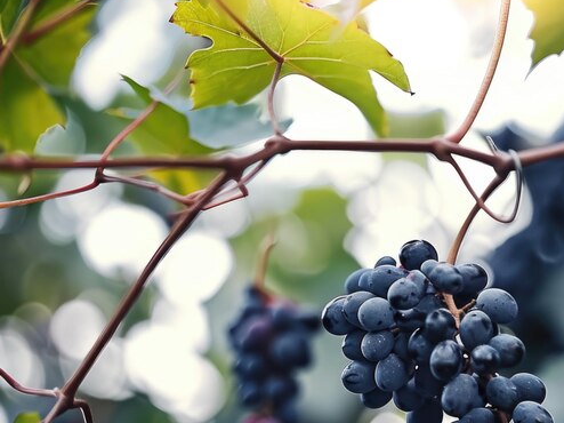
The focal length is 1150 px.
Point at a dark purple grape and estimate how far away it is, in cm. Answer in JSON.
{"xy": [460, 396], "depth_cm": 45.9}
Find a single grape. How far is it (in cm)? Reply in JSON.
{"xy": [498, 305], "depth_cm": 47.2}
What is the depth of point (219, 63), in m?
0.587
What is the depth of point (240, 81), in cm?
60.8
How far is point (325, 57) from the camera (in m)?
0.577
